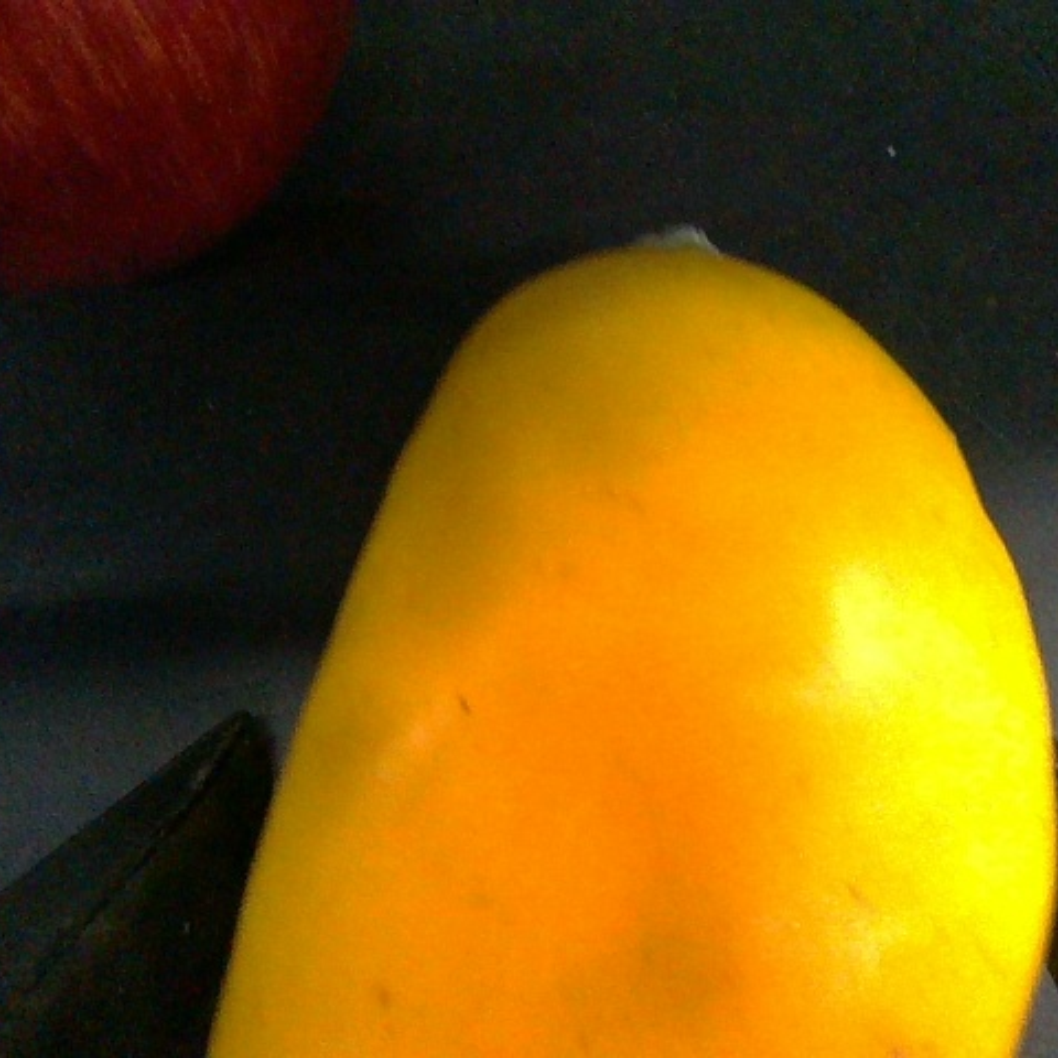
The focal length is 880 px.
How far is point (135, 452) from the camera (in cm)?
10.9
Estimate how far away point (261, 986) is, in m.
0.060
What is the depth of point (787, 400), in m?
0.063
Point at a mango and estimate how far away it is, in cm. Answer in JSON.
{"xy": [662, 708], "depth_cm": 5.8}
